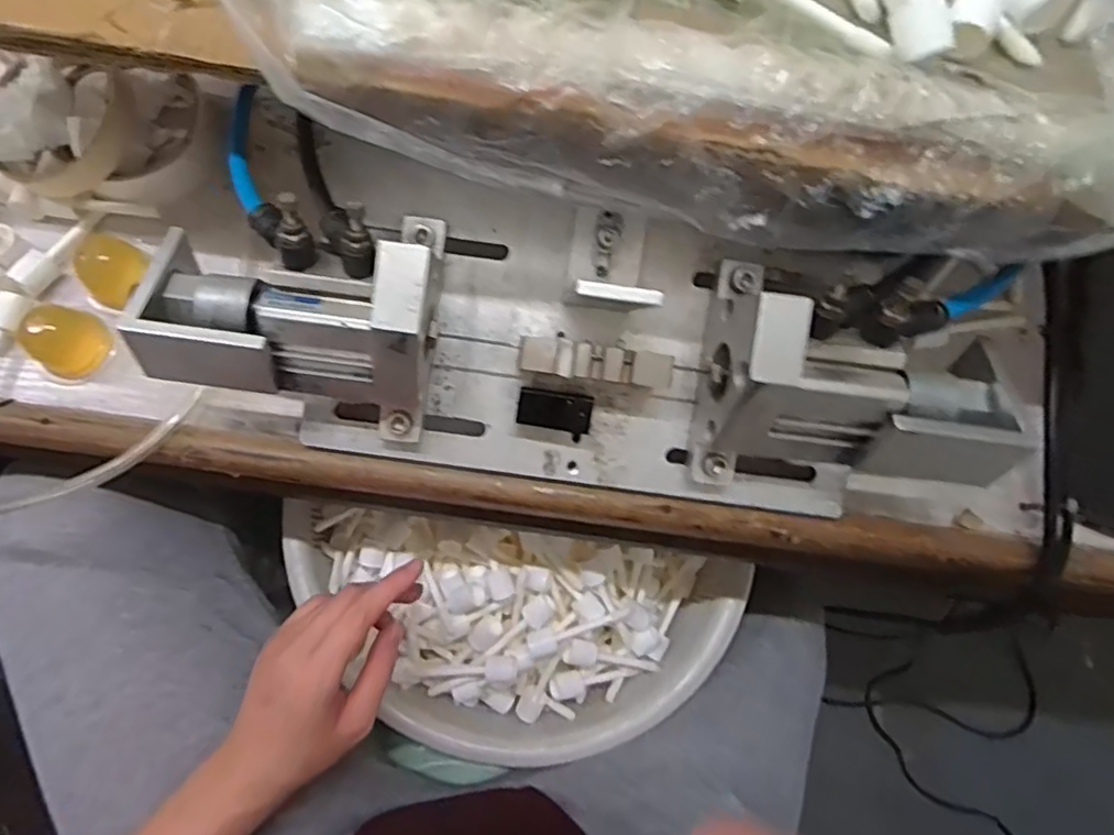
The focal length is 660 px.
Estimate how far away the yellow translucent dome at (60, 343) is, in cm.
34.9
